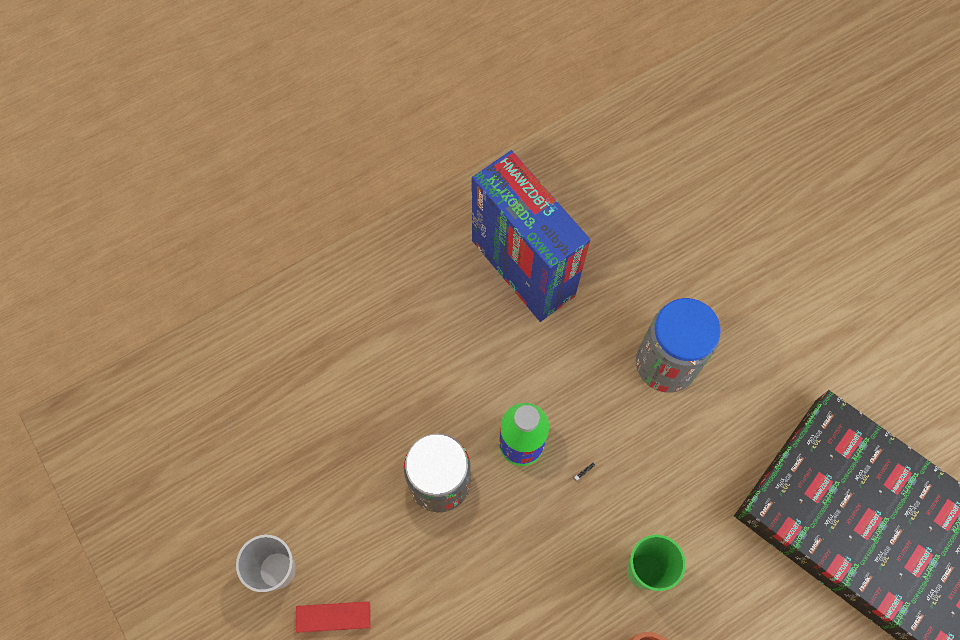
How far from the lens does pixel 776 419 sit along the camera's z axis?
1.336 metres

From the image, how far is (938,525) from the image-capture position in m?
1.234

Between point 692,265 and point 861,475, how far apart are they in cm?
36.6

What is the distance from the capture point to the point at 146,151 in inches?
96.98

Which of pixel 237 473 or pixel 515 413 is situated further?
pixel 237 473

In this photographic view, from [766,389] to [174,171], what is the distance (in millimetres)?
1655

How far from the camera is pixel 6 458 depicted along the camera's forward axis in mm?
2198

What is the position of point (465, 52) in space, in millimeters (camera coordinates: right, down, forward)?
(-38, -698, 2568)

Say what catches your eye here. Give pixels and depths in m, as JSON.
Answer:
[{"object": "cup", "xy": [265, 564], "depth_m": 1.263}, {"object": "jar", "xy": [438, 472], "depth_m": 1.190}]

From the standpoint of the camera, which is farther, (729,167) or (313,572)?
(729,167)

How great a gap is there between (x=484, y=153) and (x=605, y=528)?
1377 mm

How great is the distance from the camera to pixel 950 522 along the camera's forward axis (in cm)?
123.6

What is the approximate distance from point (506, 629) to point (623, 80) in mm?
1680

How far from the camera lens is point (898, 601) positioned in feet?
3.945

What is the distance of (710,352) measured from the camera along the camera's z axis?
4.008 feet

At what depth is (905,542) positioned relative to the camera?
4.025 feet

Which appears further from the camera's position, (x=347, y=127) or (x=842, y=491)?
(x=347, y=127)

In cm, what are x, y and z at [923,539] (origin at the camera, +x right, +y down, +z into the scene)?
(55.3, 27.4, 122.8)
